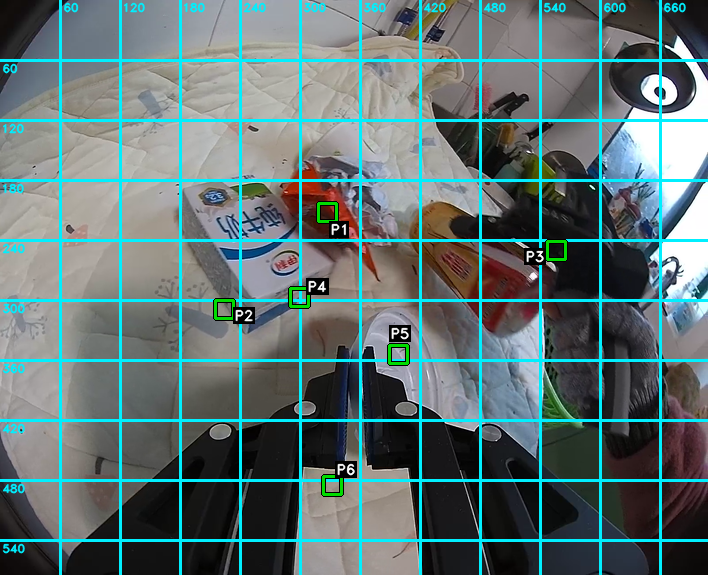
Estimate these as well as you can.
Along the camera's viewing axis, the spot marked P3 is 0.15 m out.
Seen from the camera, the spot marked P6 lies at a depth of 0.12 m.
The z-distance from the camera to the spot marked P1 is 0.15 m.
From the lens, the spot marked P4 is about 0.18 m away.
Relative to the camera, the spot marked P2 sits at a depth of 0.16 m.
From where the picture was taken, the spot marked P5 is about 0.16 m away.
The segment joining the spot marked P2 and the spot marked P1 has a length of 0.09 m.
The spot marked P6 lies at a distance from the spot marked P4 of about 0.12 m.
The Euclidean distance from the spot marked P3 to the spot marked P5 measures 0.13 m.
